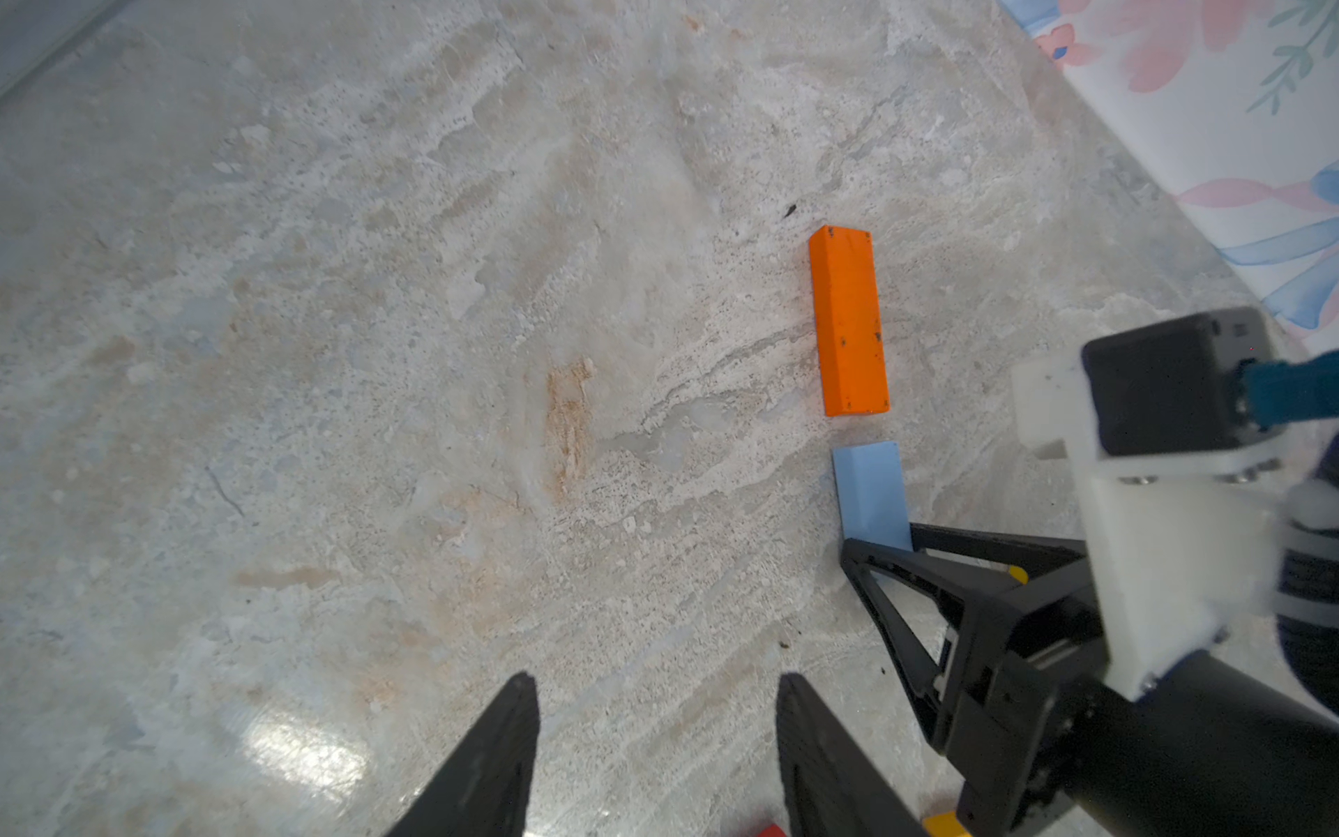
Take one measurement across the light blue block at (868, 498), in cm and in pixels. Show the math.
Real size ≈ 3.3 cm
Edge pixels: (839, 503), (904, 494)
Size in the image = √((904 − 839)² + (503 − 494)²) = 66 px
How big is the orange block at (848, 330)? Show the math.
Real size ≈ 8.8 cm
Edge pixels: (837, 227), (858, 414)
Size in the image = √((858 − 837)² + (414 − 227)²) = 188 px
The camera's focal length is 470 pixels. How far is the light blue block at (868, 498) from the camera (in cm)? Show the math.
Distance from the camera = focal length × real size / size in the image = 470 × 3.3 / 66 = 23.5 cm
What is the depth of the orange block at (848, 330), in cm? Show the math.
Distance from the camera = focal length × real size / size in the image = 470 × 8.8 / 188 = 22.0 cm
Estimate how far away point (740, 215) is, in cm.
23.4
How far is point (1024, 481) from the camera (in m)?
0.278
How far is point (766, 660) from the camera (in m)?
0.211
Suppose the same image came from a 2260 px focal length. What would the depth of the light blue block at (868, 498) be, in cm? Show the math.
Distance from the camera = focal length × real size / size in the image = 2260 × 3.3 / 66 = 113.0 cm
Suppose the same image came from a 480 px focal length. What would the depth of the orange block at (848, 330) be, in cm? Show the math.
Distance from the camera = focal length × real size / size in the image = 480 × 8.8 / 188 = 22.5 cm
